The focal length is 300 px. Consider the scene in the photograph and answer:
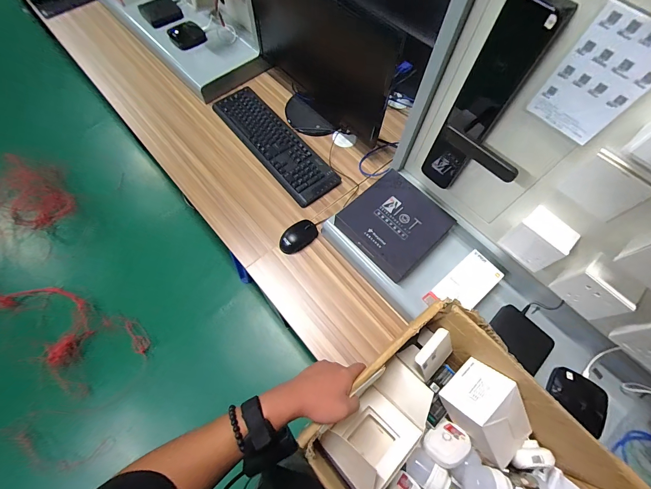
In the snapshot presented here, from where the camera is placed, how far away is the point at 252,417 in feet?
1.236

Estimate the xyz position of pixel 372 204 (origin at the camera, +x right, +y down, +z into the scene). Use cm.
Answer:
(11.0, -9.3, 70.7)

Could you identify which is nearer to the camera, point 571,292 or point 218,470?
point 218,470

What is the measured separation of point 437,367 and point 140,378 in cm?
146.9

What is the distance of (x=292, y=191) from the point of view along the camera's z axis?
0.841 meters

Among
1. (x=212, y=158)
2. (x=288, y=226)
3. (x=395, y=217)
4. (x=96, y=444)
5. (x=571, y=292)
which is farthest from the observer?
(x=96, y=444)

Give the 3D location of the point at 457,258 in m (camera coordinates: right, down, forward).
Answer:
(0.303, 0.033, 0.695)

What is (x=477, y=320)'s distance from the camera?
0.523 meters

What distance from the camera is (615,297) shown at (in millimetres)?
489

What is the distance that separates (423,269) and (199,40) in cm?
105.1

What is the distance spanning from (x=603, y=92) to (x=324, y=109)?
2.351 feet

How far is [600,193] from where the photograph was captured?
0.464 metres

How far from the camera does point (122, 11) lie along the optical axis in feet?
3.856

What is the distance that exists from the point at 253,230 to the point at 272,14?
66.7 centimetres

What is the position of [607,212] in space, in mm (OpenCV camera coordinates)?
(440, -50, 472)

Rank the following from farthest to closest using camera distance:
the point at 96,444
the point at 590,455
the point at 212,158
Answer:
the point at 96,444 → the point at 212,158 → the point at 590,455

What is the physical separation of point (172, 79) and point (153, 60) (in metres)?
0.164

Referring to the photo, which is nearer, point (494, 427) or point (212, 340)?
point (494, 427)

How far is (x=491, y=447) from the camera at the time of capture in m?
0.483

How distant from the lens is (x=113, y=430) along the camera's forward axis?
4.430ft

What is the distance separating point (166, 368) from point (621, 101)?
1799 mm

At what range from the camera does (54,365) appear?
135.0cm

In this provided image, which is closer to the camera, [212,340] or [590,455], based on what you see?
[590,455]
